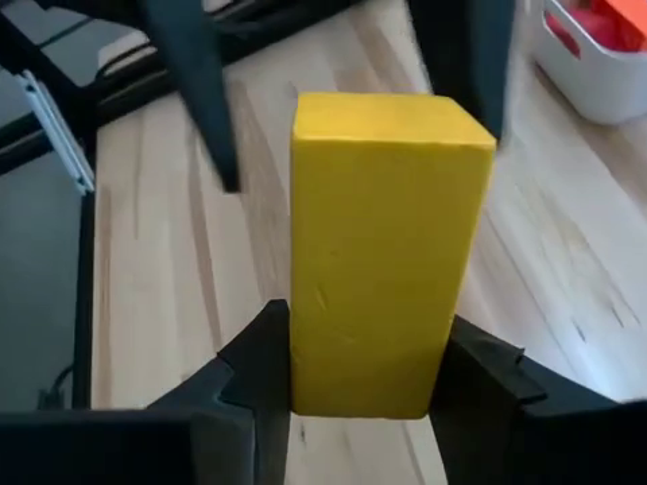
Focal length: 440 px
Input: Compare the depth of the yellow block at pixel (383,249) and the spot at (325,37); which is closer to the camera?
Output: yellow block at pixel (383,249)
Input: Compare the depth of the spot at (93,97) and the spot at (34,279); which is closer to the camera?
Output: spot at (93,97)
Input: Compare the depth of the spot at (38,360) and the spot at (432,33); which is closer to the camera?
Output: spot at (432,33)
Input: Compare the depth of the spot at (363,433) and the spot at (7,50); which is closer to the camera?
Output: spot at (363,433)
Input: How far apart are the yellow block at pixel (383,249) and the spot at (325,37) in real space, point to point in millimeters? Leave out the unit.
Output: 531
